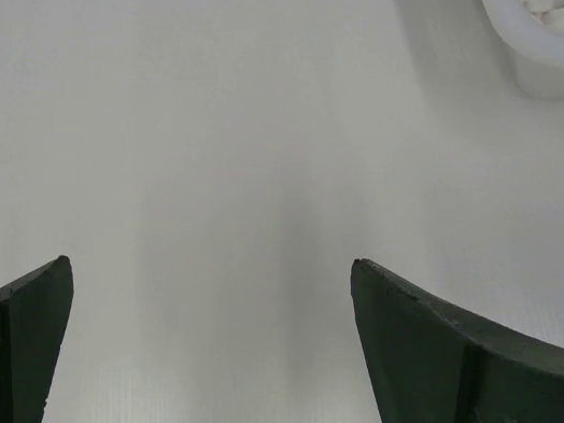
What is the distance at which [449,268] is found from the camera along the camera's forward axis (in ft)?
0.948

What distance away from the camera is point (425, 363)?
10.2 centimetres

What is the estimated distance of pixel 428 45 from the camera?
33.4 centimetres

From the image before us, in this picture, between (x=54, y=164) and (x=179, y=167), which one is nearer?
(x=179, y=167)

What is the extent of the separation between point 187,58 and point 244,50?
0.050 m

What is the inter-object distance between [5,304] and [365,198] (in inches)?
9.69

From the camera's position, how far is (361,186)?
12.41 inches

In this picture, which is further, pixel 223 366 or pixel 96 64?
pixel 96 64

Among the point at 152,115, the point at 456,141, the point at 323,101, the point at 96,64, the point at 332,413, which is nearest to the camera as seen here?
the point at 332,413

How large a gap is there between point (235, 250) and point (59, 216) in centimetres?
15.8

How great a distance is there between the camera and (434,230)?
0.297 metres

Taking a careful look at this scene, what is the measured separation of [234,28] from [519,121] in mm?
220

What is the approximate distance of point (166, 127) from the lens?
0.365 metres

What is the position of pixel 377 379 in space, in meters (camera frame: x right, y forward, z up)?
(0.025, 0.131, -0.046)

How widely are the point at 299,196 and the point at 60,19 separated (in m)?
0.312

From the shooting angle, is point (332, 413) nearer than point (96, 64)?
Yes

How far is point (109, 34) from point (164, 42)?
0.062 meters

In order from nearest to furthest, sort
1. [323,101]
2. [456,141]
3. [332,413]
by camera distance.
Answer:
[332,413] → [456,141] → [323,101]

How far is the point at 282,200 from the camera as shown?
325 mm

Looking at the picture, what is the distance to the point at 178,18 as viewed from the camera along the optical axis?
39.6 centimetres

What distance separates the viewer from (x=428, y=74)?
328 mm

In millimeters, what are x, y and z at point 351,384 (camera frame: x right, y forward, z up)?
(40, 282, -102)

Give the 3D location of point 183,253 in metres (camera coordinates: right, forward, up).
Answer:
(-0.071, 0.330, -0.030)
